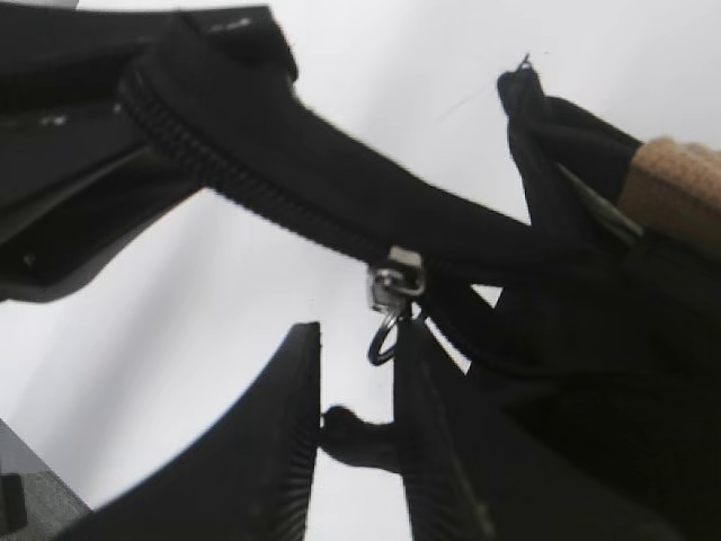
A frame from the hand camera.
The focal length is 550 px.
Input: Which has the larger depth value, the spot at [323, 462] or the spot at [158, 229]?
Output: the spot at [158, 229]
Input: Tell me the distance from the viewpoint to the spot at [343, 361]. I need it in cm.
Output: 32.2 centimetres
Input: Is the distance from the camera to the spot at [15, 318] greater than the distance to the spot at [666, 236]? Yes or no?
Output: yes
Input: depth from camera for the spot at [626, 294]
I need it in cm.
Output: 12.1 centimetres
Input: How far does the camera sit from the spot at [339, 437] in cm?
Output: 12.3 centimetres
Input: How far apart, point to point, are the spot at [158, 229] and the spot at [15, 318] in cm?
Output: 15.6 centimetres
